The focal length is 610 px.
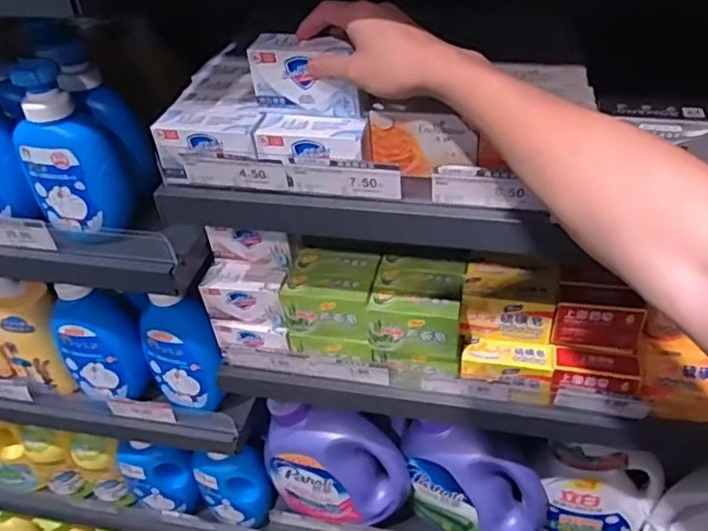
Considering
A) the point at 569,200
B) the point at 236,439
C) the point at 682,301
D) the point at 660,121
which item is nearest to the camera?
the point at 682,301

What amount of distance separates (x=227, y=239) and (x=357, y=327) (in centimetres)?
18.6

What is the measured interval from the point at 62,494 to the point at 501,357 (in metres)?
0.903

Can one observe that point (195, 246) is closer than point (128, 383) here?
Yes

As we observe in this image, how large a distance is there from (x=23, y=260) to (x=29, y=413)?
0.390m

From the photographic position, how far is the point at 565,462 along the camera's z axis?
2.780 ft

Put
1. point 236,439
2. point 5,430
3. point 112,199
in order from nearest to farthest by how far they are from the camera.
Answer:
point 112,199 → point 236,439 → point 5,430

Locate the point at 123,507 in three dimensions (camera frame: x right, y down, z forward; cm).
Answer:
(-42.4, 44.6, 114.1)

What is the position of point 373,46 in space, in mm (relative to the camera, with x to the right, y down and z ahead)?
(15, -167, 464)

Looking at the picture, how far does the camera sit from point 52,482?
3.691ft

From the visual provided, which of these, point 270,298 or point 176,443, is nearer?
point 270,298

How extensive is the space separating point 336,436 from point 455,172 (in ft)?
1.623

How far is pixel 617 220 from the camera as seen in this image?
337mm

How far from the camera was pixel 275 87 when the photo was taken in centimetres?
54.7

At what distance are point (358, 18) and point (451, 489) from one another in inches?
26.53

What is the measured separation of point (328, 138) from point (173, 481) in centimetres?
76.4

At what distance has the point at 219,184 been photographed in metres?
0.586

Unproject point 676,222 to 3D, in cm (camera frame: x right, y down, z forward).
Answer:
(16.7, -2.2, 30.8)

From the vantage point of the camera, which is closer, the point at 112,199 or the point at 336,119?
the point at 336,119

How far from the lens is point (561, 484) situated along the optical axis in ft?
2.851

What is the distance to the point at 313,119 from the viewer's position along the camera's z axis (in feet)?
1.803

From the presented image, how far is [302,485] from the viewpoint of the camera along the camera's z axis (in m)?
0.943

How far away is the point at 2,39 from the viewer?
79.5cm
